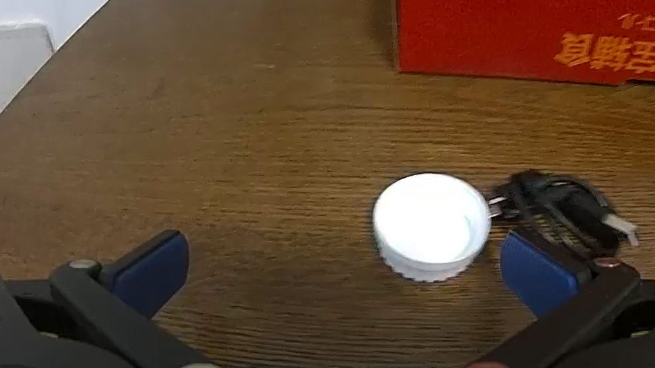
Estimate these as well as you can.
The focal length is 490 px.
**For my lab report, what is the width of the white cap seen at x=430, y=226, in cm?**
roughly 4.2 centimeters

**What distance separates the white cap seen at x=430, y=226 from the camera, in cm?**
roughly 16.6 centimeters

